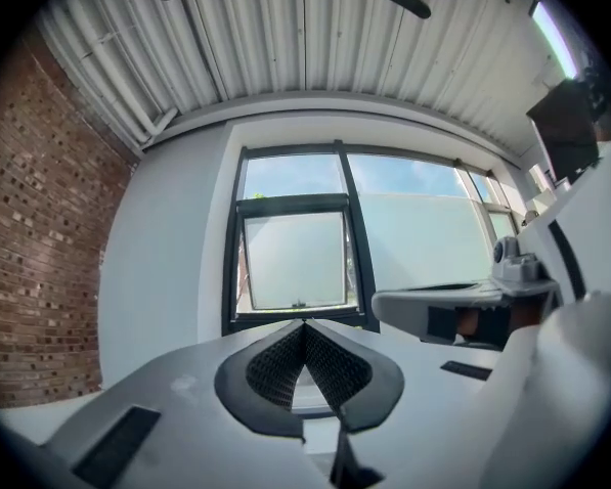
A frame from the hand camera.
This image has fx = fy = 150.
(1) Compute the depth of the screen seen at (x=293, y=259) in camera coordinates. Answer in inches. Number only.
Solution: 49.2
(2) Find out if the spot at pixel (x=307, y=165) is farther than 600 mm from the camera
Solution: Yes
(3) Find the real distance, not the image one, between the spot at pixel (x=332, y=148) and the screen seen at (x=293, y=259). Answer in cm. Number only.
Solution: 115.6
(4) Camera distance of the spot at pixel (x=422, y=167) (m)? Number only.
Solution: 1.432
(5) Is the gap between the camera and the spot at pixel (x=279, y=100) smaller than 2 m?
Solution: Yes
